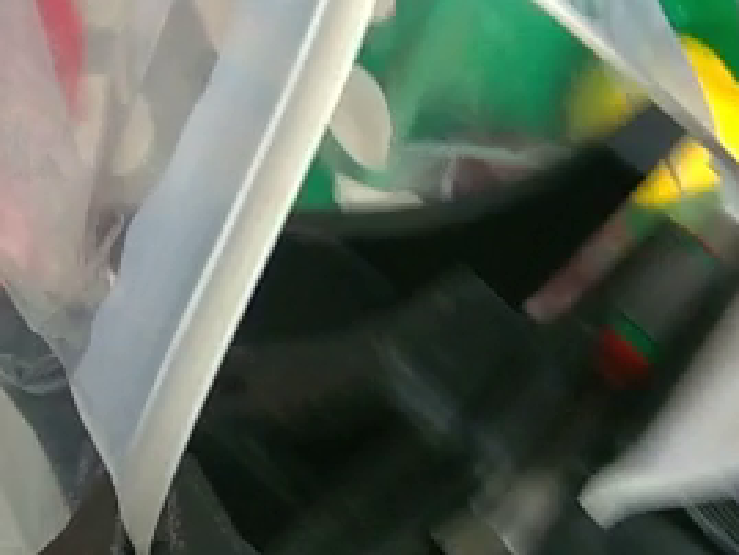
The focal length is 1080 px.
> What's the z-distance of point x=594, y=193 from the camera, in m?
approx. 0.173 m
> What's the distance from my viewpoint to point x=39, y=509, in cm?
approx. 38.2 cm
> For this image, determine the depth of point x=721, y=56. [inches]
approx. 21.3 in
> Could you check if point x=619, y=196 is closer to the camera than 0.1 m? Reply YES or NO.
NO
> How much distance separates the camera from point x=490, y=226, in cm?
approx. 18.3 cm
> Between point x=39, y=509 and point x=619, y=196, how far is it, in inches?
approx. 11.0 in
